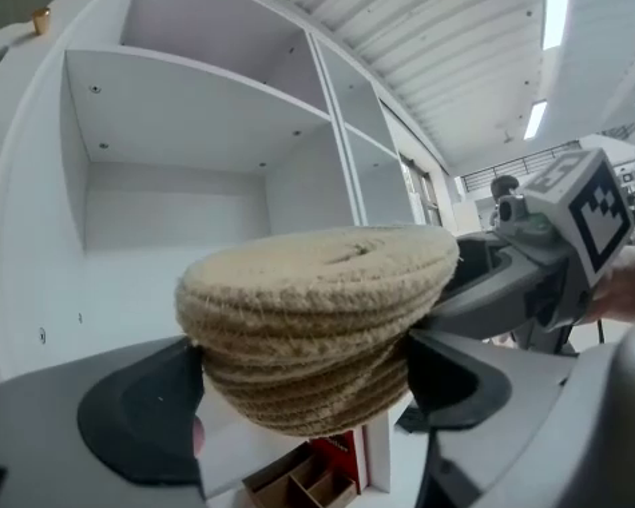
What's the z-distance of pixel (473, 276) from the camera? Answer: About 15.8 cm from the camera.
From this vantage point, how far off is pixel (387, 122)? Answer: Approximately 52.2 cm.
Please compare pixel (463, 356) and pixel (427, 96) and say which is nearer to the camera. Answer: Pixel (463, 356) sits closer.
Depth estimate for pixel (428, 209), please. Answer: 323.0 cm or so.
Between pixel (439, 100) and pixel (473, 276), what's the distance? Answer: My estimate is 294.5 cm.
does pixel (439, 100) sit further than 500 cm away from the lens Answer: no
